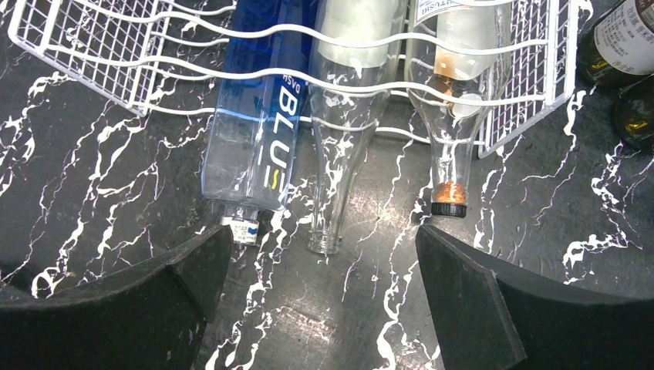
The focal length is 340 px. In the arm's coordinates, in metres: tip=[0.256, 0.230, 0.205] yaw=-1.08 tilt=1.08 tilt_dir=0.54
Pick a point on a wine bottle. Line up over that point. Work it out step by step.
Wine bottle: at (634, 105)
Where the gripper would land: (337, 244)
Gap right in the picture ≈ 0.287 m
Gap up in the picture ≈ 0.129 m
Picture right, in the arm's axes = (cos(yaw), sin(yaw)) = (cos(-1.08), sin(-1.08)) = (0.471, -0.882)
Picture up, in the arm's axes = (-sin(yaw), cos(yaw)) = (0.882, 0.471)
Move = gap right × picture right + gap up × picture up = 0.287 × (0.471, -0.882) + 0.129 × (0.882, 0.471) = (0.249, -0.192) m
Goal = tip + move = (0.256, 0.230) + (0.249, -0.192) = (0.505, 0.038) m
Distance to move = √(0.249² + (-0.192)²) = 0.314 m
Lined up before moving (within 0.02 m)? 0.314 ≥ 0.02, so no
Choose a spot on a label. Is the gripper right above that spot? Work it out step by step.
Label: at (623, 35)
Where the gripper would land: (337, 244)
Gap right in the picture ≈ 0.254 m
Gap up in the picture ≈ 0.177 m
Picture right, in the arm's axes = (cos(yaw), sin(yaw)) = (cos(-1.08), sin(-1.08)) = (0.471, -0.882)
Picture up, in the arm's axes = (-sin(yaw), cos(yaw)) = (0.882, 0.471)
Move = gap right × picture right + gap up × picture up = 0.254 × (0.471, -0.882) + 0.177 × (0.882, 0.471) = (0.276, -0.141) m
Goal = tip + move = (0.256, 0.230) + (0.276, -0.141) = (0.532, 0.089) m
Distance to move = √(0.276² + (-0.141)²) = 0.310 m
Lined up (within 0.02 m)? 0.310 ≥ 0.02, so no
